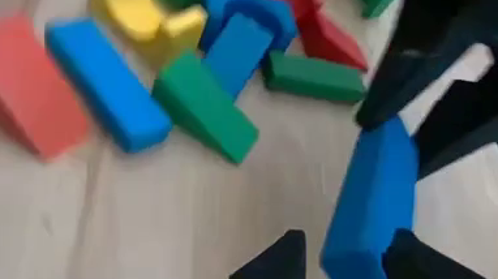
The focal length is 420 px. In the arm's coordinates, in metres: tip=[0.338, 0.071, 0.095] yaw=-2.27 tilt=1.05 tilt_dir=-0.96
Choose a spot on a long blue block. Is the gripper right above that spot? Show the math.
Long blue block: pixel (236, 52)
Spot straight below the gripper: (330, 258)
Offset right in the picture ≈ -0.023 m
Offset up in the picture ≈ 0.162 m
Picture right, in the arm's axes = (cos(yaw), sin(yaw)) = (cos(-2.27), sin(-2.27)) = (-0.644, -0.765)
Picture up, in the arm's axes = (-sin(yaw), cos(yaw)) = (0.765, -0.644)
Move = offset right × picture right + offset up × picture up = -0.023 × (-0.644, -0.765) + 0.162 × (0.765, -0.644) = (0.139, -0.087) m
New position = tip + move = (0.338, 0.071) + (0.139, -0.087) = (0.477, -0.016) m
Length of the move = √(0.139² + (-0.087)²) = 0.164 m
Lined up (within 0.02 m)? 0.164 ≥ 0.02, so no
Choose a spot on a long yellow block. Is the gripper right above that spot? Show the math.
Long yellow block: pixel (162, 31)
Spot straight below the gripper: (330, 258)
Offset right in the picture ≈ -0.066 m
Offset up in the picture ≈ 0.145 m
Picture right, in the arm's axes = (cos(yaw), sin(yaw)) = (cos(-2.27), sin(-2.27)) = (-0.644, -0.765)
Picture up, in the arm's axes = (-sin(yaw), cos(yaw)) = (0.765, -0.644)
Move = offset right × picture right + offset up × picture up = -0.066 × (-0.644, -0.765) + 0.145 × (0.765, -0.644) = (0.153, -0.043) m
New position = tip + move = (0.338, 0.071) + (0.153, -0.043) = (0.491, 0.028) m
Length of the move = √(0.153² + (-0.043)²) = 0.159 m
Lined up (within 0.02 m)? 0.159 ≥ 0.02, so no
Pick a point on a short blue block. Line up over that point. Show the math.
Short blue block: pixel (228, 0)
Spot straight below the gripper: (330, 258)
Offset right in the picture ≈ -0.036 m
Offset up in the picture ≈ 0.188 m
Picture right, in the arm's axes = (cos(yaw), sin(yaw)) = (cos(-2.27), sin(-2.27)) = (-0.644, -0.765)
Picture up, in the arm's axes = (-sin(yaw), cos(yaw)) = (0.765, -0.644)
Move = offset right × picture right + offset up × picture up = -0.036 × (-0.644, -0.765) + 0.188 × (0.765, -0.644) = (0.167, -0.094) m
New position = tip + move = (0.338, 0.071) + (0.167, -0.094) = (0.505, -0.023) m
Length of the move = √(0.167² + (-0.094)²) = 0.192 m
Lined up before the move (within 0.02 m)? 0.192 ≥ 0.02, so no
